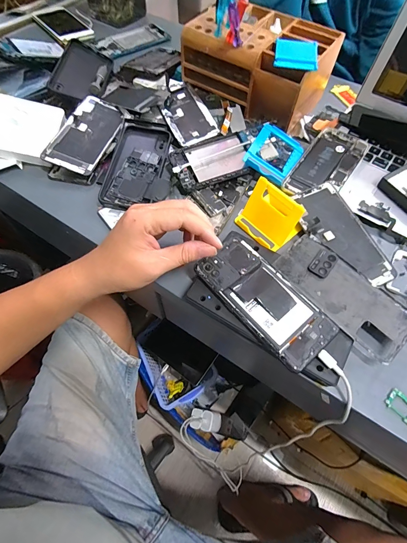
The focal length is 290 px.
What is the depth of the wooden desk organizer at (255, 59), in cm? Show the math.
Edge pixels: (180, 35), (326, 86)
Real size parallel to the image plane: about 25.2 cm
Size in pixels = sqrt((326 - 180)^2 + (86 - 35)^2) = 155 px
Depth = focal length * real size / size in pixels = 290 * 25.2 / 155 = 47.1 cm
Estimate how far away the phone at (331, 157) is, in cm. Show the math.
Edge pixels: (340, 129), (294, 193)
Real size parallel to the image plane: about 11.5 cm
Size in pixels = sqrt((340 - 294)^2 + (193 - 129)^2) = 79 px
Depth = focal length * real size / size in pixels = 290 * 11.5 / 79 = 42.2 cm
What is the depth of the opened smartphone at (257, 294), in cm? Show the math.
Edge pixels: (214, 256), (319, 355)
Real size parallel to the image plane: about 15.8 cm
Size in pixels = sqrt((319 - 214)^2 + (355 - 256)^2) = 144 px
Depth = focal length * real size / size in pixels = 290 * 15.8 / 144 = 31.8 cm
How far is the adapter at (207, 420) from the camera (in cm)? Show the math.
Edge pixels: (190, 418), (221, 424)
Real size parallel to the image plane: about 7.6 cm
Size in pixels = sqrt((221 - 190)^2 + (424 - 418)^2) = 32 px
Depth = focal length * real size / size in pixels = 290 * 7.6 / 32 = 68.9 cm
